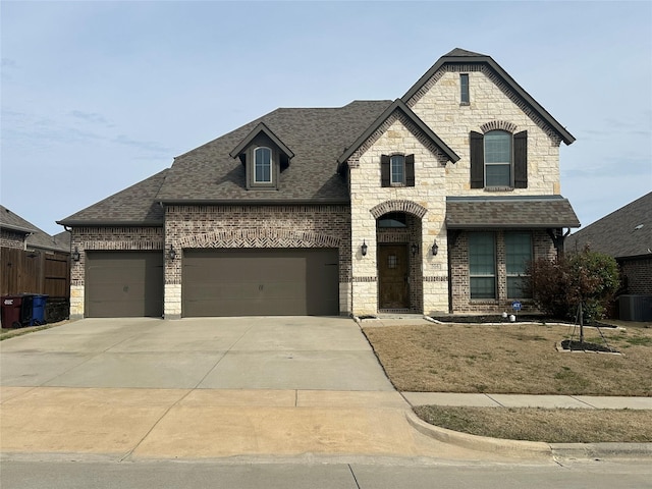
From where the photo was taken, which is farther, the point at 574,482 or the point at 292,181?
the point at 292,181

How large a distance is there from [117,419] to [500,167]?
15913 mm

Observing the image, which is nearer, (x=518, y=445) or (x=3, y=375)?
(x=518, y=445)

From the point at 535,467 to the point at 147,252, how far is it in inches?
622

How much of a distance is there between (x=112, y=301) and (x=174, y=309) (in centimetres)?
258

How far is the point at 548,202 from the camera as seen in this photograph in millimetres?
18984

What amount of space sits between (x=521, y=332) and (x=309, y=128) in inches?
508

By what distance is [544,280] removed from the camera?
53.7 ft

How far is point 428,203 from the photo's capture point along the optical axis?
704 inches

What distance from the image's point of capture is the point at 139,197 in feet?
66.6

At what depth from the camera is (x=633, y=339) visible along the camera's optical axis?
45.4 feet

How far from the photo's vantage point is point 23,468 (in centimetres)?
601

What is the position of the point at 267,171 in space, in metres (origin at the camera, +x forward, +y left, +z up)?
(19.08, 2.12, 2.64)

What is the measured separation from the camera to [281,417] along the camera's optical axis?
7730 millimetres

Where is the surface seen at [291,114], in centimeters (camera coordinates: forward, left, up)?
(2398, 155, 591)

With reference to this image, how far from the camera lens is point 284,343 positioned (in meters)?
13.2

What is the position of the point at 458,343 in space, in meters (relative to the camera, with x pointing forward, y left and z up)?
(12.70, -3.20, -2.39)

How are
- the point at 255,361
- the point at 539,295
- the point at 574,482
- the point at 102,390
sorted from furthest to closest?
the point at 539,295 > the point at 255,361 > the point at 102,390 > the point at 574,482

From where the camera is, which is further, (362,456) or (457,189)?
(457,189)

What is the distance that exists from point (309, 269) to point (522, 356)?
342 inches

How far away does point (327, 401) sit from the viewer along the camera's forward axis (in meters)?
8.54

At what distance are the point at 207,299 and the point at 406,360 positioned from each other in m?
9.39

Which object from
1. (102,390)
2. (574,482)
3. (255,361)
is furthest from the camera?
(255,361)
